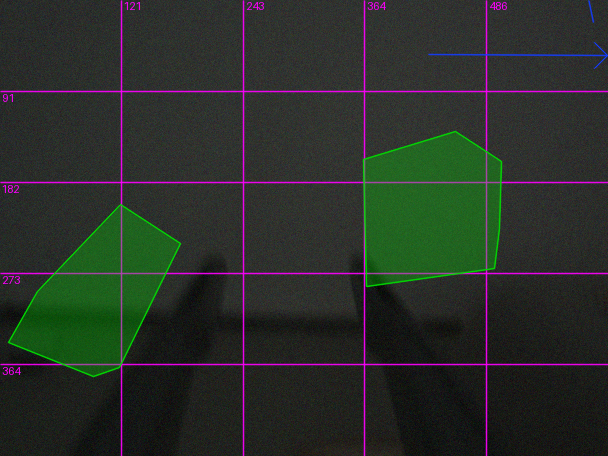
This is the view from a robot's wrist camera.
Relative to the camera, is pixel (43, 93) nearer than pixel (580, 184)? Yes
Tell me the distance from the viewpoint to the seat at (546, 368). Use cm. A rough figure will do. 47 cm, roughly.
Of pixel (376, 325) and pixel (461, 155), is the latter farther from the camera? Yes
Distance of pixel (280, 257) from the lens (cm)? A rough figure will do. Roughly 72 cm.
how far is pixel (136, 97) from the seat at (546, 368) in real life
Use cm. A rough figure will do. About 80 cm.
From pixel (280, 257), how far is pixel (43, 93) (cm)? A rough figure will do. I'd say 55 cm.
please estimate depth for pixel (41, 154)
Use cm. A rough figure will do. Roughly 53 cm from the viewpoint.
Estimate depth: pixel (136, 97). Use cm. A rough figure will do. It's roughly 53 cm from the lens.
